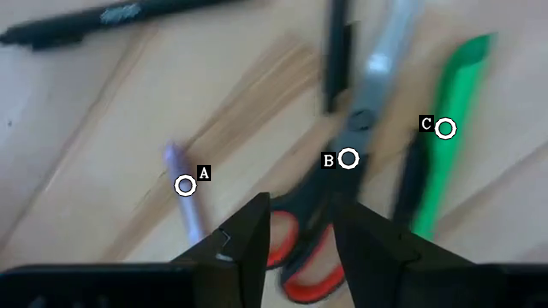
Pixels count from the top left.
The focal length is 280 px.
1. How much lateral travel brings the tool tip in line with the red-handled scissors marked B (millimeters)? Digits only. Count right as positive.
31
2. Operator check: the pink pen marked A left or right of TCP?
left
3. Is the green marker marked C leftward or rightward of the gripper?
right
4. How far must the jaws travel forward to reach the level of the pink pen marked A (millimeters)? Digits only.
60
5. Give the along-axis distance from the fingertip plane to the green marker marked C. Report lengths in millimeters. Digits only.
48
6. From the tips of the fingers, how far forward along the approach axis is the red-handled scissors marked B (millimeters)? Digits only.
54
